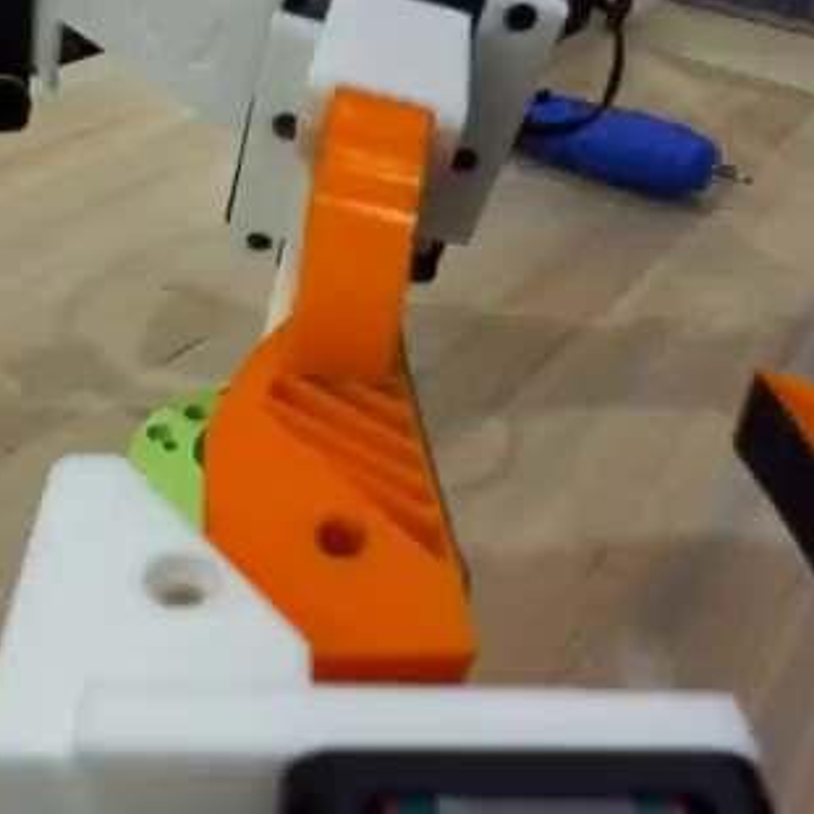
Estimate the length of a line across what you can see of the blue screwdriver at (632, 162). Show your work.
Real size ≈ 4.8 cm
Endpoints: (624, 189), (649, 115)
Size in pixels = √((649 − 624)² + (189 − 115)²) = 78 px
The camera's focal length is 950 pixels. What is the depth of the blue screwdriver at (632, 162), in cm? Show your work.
Distance = focal length × real size ÷ size in pixels = 950 × 4.8 ÷ 78 = 58.5 cm
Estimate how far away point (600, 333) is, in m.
0.495
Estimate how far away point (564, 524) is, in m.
0.388
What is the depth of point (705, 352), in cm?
48.8
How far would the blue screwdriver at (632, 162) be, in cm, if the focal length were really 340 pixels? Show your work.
Distance = focal length × real size ÷ size in pixels = 340 × 4.8 ÷ 78 = 20.9 cm
